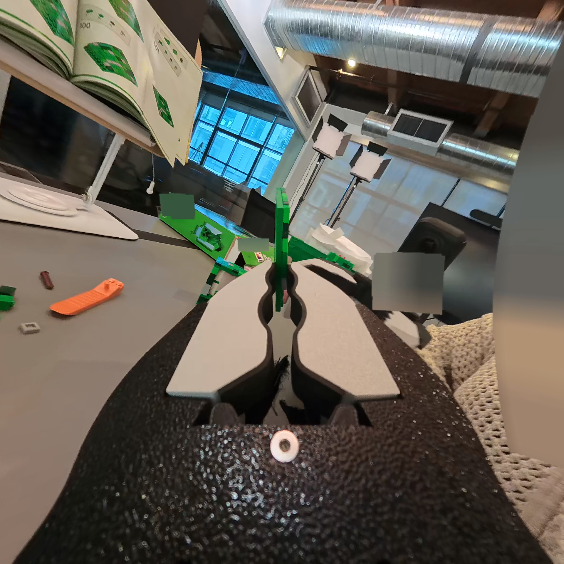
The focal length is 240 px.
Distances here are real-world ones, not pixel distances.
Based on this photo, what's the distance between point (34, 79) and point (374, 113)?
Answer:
Around 4.2 m.
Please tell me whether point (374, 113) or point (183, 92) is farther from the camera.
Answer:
Point (374, 113).
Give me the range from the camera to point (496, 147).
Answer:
Around 2.9 m.
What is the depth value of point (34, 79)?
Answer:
Around 0.3 m.
